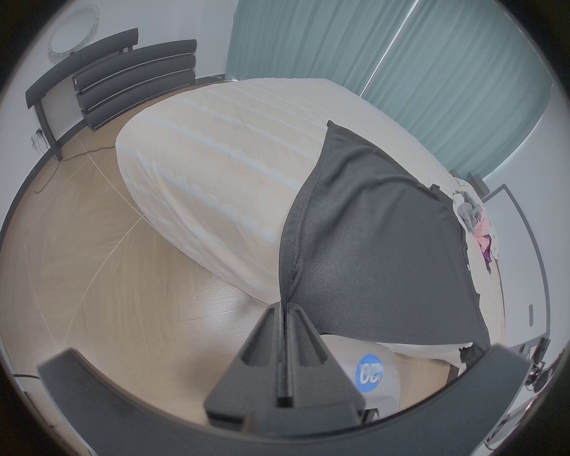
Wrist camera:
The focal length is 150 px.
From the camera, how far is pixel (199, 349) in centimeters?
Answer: about 37.7 cm
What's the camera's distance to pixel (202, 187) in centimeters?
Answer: about 18.1 cm
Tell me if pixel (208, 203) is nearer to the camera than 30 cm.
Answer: yes
